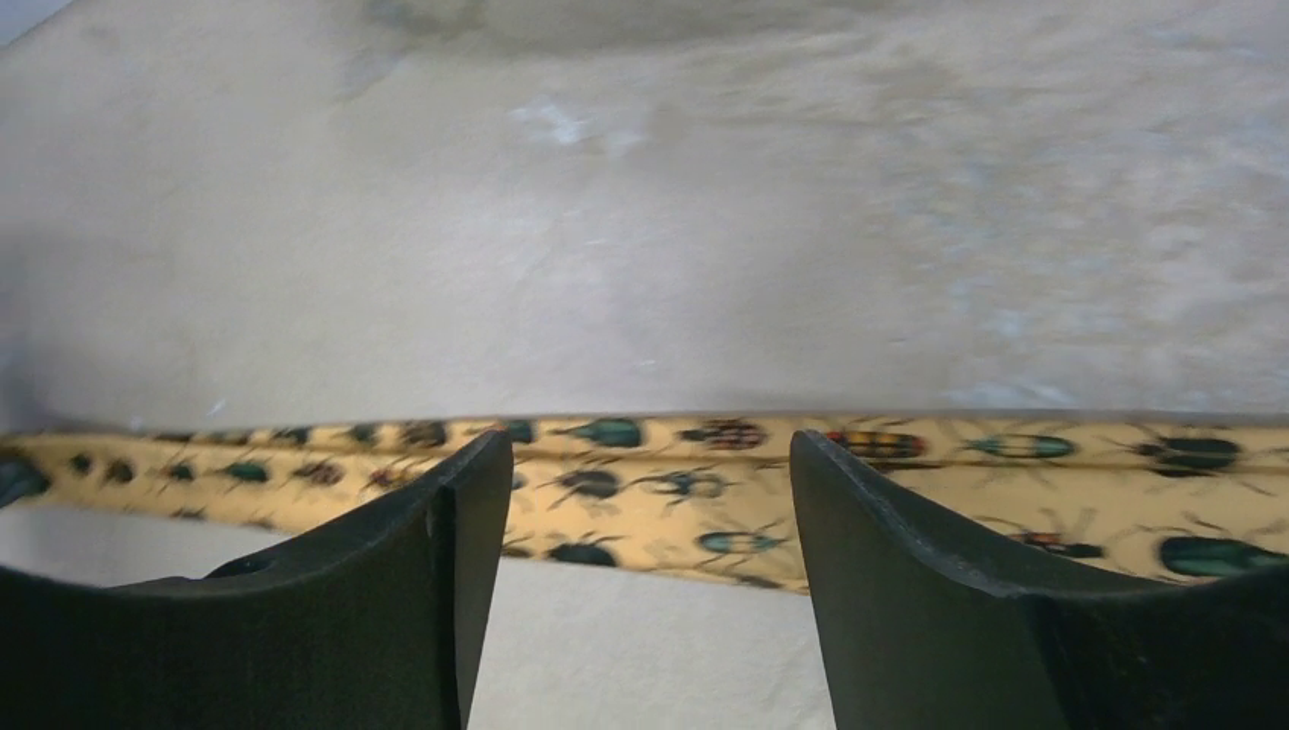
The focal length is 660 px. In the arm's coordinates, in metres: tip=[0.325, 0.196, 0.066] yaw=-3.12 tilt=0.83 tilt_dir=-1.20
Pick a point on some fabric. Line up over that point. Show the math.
Fabric: at (651, 495)
Where the gripper would land: (717, 403)
Error right in the image ≈ -0.021 m
Error up in the image ≈ -0.031 m
Image right, in the arm's axes = (cos(yaw), sin(yaw)) = (cos(-3.12), sin(-3.12)) = (-1.000, -0.022)
Image up, in the arm's axes = (-sin(yaw), cos(yaw)) = (0.022, -1.000)
Move = error right * image right + error up * image up = -0.021 * (-1.000, -0.022) + (-0.031) * (0.022, -1.000) = (0.020, 0.031) m
Target = tip + move = (0.325, 0.196) + (0.020, 0.031) = (0.345, 0.227) m
Length of the move = sqrt(0.020^2 + 0.031^2) = 0.037 m
Lined up before moving (within 0.02 m)? 0.037 >= 0.02, so no
